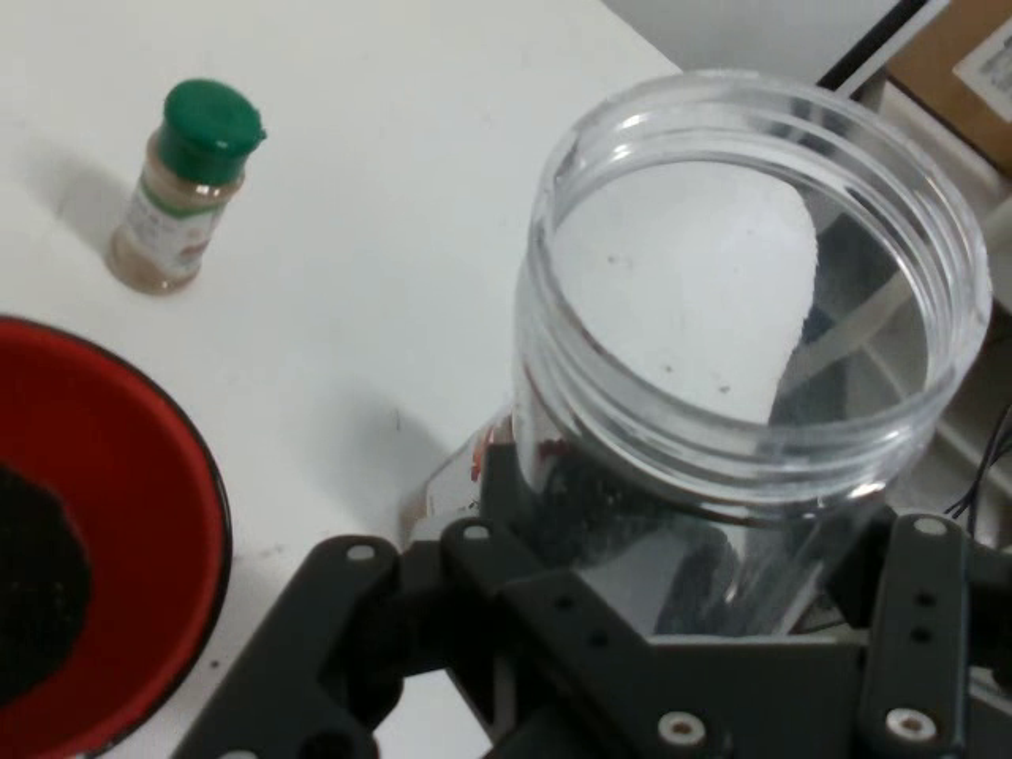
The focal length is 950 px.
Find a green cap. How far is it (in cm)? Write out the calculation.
Position in the image: (212, 130)
Endpoints: (179, 176), (233, 88)
Apparent span = √((233 − 179)² + (176 − 88)²) = 103 px
Actual span ≈ 4.0 cm
Distance = focal length × actual span ÷ apparent span = 950 × 4.0 ÷ 103 = 36.9 cm
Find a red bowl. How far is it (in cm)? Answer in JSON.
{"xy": [89, 427], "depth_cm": 34.7}
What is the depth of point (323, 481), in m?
0.427
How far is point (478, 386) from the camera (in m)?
0.501
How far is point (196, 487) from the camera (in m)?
0.334
